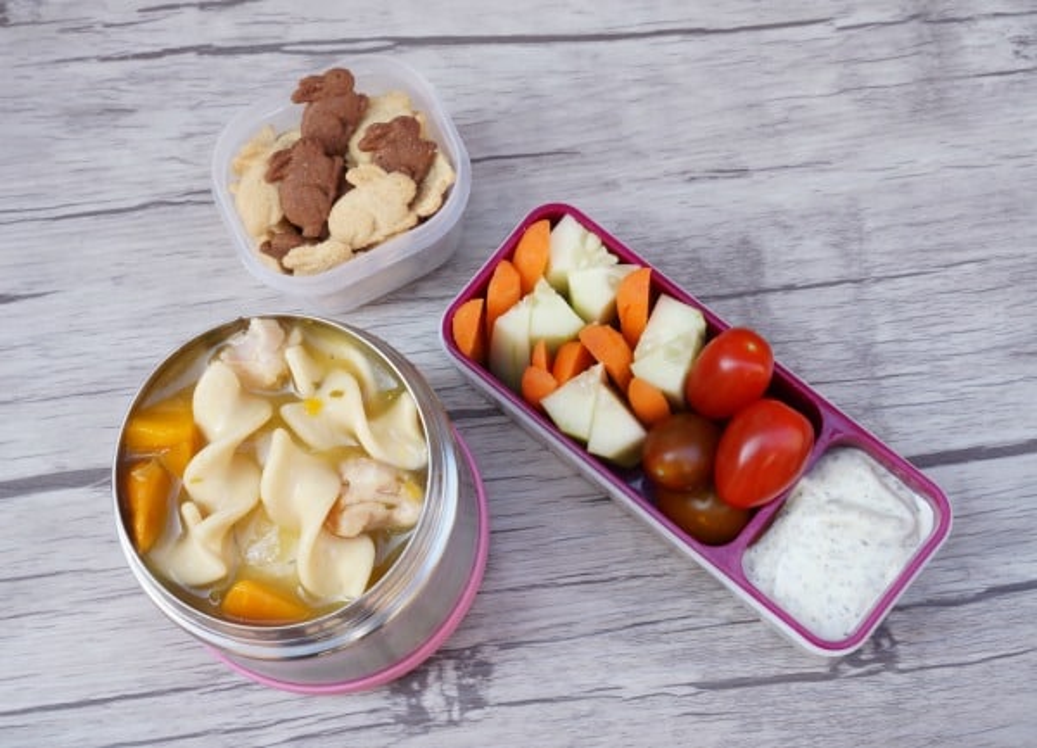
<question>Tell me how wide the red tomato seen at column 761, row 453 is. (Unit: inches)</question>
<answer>1.0 in.</answer>
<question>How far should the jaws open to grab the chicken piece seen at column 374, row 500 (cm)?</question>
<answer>2.5 cm.</answer>
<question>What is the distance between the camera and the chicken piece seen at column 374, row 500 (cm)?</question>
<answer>47.2 cm.</answer>
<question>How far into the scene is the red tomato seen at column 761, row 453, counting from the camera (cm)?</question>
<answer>49.5 cm.</answer>
